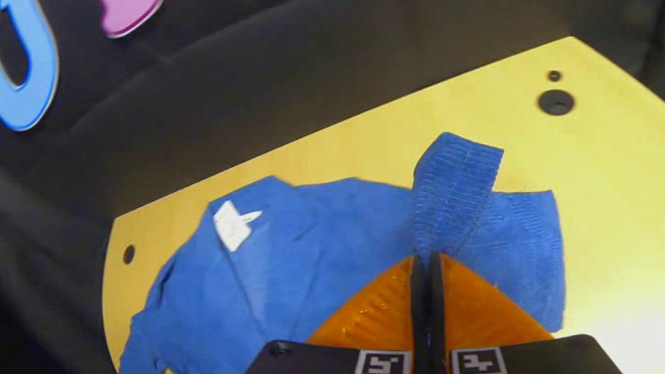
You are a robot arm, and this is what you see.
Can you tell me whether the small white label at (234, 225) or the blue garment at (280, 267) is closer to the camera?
The blue garment.

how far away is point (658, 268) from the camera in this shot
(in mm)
Roughly 173 millimeters.

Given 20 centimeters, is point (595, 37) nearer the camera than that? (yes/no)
No.

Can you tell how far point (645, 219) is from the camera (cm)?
Roughly 20.5 centimeters.

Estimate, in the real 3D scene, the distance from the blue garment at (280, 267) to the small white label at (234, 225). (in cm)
Roughly 13.4 centimeters.

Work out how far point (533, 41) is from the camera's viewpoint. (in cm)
Roughly 39.2 centimeters.

